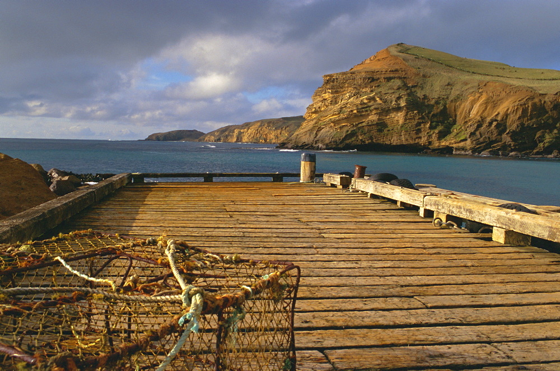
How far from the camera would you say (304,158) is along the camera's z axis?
39.0ft

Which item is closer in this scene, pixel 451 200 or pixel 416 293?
pixel 416 293

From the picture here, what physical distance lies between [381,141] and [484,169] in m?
33.0

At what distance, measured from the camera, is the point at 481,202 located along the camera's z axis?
6773 mm

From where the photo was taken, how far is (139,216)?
616 centimetres

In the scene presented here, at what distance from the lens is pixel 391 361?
226 centimetres

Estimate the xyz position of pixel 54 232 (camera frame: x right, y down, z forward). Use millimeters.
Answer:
(-3042, 637, 4801)

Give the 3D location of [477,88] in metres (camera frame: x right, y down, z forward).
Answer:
(40.55, -19.85, 73.25)

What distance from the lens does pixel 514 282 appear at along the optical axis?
3600 millimetres

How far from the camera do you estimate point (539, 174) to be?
124ft

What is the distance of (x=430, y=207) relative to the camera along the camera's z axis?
6348mm

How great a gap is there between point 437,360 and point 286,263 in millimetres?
1169

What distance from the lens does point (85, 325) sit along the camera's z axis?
8.23 ft

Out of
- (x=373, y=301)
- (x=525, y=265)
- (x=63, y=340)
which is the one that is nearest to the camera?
(x=63, y=340)

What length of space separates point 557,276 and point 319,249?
8.46 feet

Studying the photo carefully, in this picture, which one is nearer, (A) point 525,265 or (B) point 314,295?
(B) point 314,295

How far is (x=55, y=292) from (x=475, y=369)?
249cm

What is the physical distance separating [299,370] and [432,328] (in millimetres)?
1169

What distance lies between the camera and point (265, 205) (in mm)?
7621

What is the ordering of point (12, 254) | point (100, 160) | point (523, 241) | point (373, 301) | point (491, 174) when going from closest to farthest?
point (12, 254) < point (373, 301) < point (523, 241) < point (491, 174) < point (100, 160)

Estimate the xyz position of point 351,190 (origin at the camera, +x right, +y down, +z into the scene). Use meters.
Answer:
(1.94, 0.13, 9.66)

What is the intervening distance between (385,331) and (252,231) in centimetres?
304

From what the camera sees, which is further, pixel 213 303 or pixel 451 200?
pixel 451 200
